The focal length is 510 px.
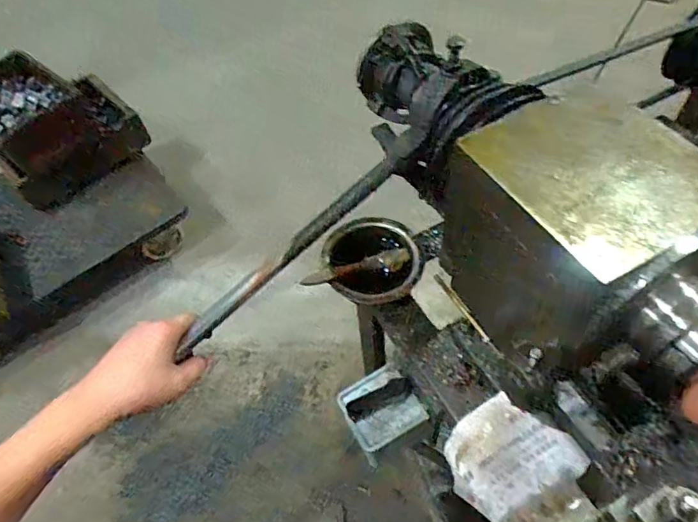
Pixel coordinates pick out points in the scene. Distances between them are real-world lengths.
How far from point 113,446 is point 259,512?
38.9cm

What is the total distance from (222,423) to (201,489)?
0.162 metres

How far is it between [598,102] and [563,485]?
1.236 ft

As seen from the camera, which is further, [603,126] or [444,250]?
[444,250]

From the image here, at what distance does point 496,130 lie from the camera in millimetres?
444

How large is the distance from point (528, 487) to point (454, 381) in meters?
0.142

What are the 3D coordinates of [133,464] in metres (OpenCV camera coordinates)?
(-0.513, 0.485, 1.207)

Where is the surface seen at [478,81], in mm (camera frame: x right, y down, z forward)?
(135, -187, 534)

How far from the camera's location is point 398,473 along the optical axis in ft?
4.035

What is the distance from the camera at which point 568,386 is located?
0.479 metres

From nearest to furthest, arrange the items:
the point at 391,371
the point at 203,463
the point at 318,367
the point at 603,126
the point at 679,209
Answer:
1. the point at 679,209
2. the point at 603,126
3. the point at 391,371
4. the point at 203,463
5. the point at 318,367

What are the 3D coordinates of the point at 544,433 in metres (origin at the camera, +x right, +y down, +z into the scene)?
(0.209, 0.184, 0.549)

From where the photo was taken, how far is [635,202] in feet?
1.274

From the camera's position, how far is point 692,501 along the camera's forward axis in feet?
0.993

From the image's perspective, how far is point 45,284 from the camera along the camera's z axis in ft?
1.144

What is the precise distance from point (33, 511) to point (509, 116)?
1187 mm

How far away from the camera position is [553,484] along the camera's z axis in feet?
1.740

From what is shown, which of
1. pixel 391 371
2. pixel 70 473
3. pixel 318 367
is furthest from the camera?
pixel 318 367

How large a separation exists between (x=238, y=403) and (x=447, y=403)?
34.20 inches

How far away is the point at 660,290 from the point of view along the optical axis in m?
0.395

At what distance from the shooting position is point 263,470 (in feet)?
4.295

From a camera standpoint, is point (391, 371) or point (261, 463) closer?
point (391, 371)

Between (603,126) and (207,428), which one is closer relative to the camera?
(603,126)
